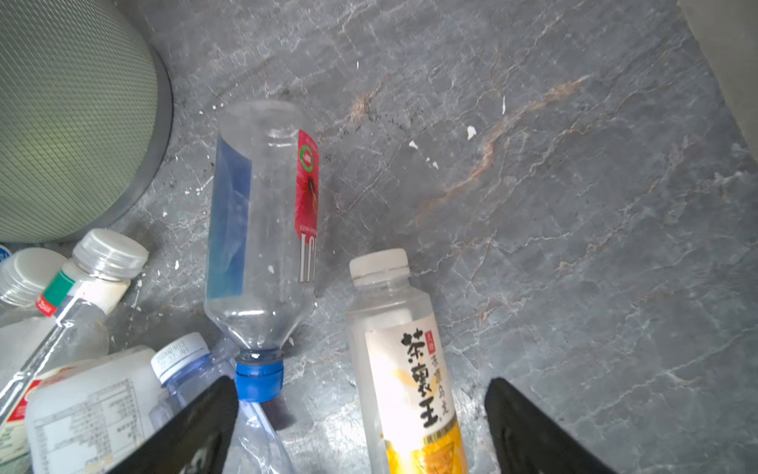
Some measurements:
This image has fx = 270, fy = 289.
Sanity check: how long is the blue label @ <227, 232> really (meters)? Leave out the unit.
0.085
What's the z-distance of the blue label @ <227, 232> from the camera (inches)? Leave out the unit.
6.3
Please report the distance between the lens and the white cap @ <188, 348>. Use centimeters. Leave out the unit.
18.1
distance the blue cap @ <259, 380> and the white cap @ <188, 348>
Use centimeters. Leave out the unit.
5.9
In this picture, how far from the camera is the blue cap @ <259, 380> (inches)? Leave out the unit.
6.5
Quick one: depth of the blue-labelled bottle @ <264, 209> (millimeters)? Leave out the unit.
161
